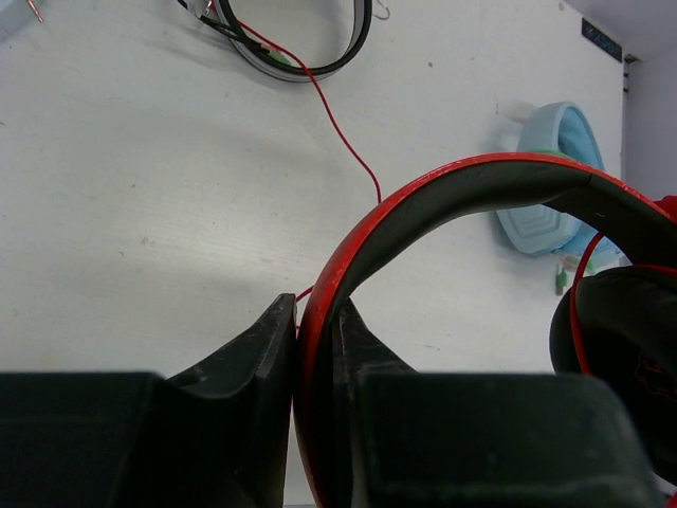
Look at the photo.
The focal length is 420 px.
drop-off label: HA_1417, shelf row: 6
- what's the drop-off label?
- it's HA_1417
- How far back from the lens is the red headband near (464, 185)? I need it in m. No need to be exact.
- The distance from the camera to the red headband near (464, 185) is 0.13 meters.
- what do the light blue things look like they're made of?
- they look like they're made of plastic.
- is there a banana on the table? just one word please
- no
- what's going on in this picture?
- a dark gripper is holding a red and black curved band, like a headphone headband, above a pale tabletop with a black ring, a red wire and some light blue plastic items on it.
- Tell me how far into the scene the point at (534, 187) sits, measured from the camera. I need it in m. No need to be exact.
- The distance from the camera to the point at (534, 187) is 0.14 meters.
